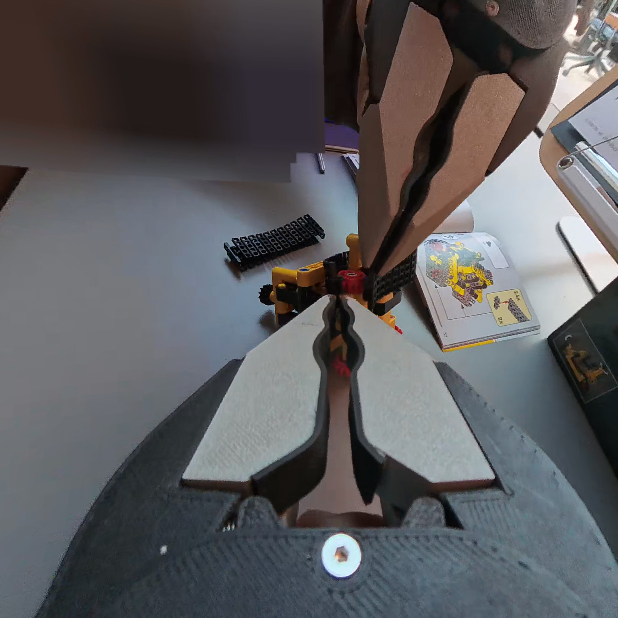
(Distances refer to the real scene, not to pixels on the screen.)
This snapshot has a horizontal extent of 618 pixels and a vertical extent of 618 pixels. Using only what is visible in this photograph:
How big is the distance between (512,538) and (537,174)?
51.1 centimetres

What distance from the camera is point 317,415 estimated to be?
0.08m

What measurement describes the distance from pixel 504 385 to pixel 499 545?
20.6 centimetres

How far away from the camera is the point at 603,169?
26.4cm

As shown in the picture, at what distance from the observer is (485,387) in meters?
0.21

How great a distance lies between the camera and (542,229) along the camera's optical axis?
1.142ft

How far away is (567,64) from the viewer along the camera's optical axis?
335.9 centimetres

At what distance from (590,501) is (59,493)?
28.5cm

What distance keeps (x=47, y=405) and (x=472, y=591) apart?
0.20 metres

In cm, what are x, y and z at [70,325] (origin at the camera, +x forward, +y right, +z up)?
(19.8, -13.2, -1.1)

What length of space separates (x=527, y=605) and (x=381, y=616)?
0.02m

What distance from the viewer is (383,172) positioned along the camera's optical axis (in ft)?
0.45

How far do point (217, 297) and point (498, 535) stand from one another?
0.664ft

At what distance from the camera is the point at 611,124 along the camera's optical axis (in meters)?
0.27

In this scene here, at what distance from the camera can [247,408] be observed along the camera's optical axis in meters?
0.08

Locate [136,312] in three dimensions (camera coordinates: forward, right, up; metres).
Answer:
(0.210, -0.102, -0.004)

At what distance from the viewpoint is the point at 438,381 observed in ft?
0.28

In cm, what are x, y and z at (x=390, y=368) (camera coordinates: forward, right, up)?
(9.1, 2.4, -1.8)
